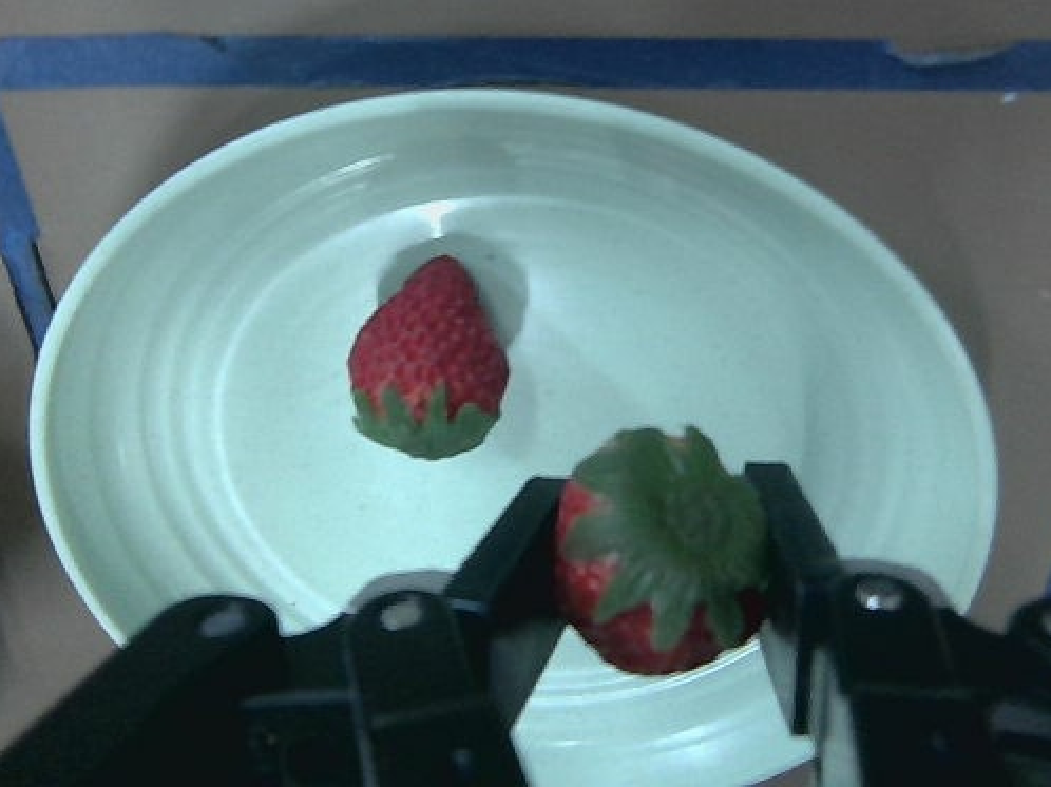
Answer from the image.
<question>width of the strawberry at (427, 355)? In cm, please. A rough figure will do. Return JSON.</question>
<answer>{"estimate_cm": 3}</answer>
